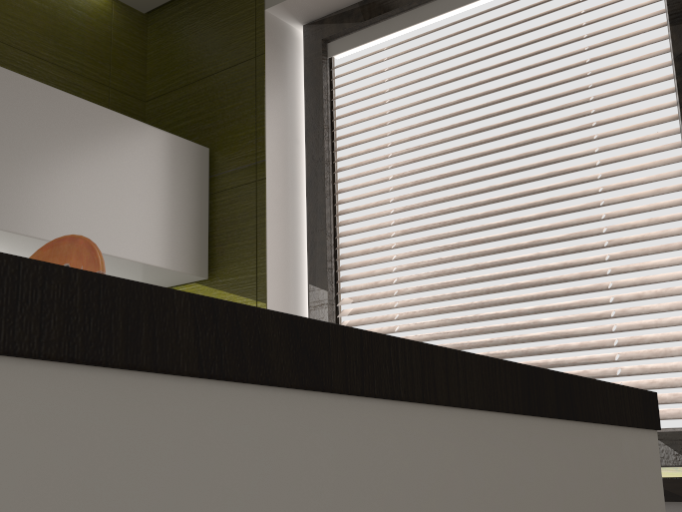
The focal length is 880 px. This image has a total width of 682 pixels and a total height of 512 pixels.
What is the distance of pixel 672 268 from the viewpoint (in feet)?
41.6

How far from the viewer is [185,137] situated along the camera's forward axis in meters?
2.94

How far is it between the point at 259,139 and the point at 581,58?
11385mm

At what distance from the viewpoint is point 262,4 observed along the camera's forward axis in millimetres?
2833

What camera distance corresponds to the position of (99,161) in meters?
2.45

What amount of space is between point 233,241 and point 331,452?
2.09m

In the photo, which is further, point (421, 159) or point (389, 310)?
point (389, 310)

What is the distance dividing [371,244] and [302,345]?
11022mm

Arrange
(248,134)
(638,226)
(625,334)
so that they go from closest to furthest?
(638,226) < (248,134) < (625,334)

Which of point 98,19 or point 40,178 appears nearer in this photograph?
point 40,178

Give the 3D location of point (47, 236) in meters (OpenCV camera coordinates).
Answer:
(-0.77, -0.05, 2.26)

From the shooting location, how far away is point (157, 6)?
313 cm

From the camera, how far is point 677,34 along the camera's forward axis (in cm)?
219

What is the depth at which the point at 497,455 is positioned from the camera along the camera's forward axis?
0.87 metres

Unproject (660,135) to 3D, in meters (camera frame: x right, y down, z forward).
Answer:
(0.77, -0.29, 2.20)

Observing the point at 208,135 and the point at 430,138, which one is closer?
the point at 208,135

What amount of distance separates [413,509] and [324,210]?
6.64 ft

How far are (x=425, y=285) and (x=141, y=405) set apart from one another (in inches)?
80.3

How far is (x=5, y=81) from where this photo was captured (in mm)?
2234

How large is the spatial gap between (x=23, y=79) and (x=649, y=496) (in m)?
1.82

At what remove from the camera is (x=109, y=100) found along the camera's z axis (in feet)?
9.73

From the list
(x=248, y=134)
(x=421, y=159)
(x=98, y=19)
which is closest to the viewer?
(x=421, y=159)

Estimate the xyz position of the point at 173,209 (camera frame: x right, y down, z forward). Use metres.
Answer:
(-0.51, -0.14, 2.66)
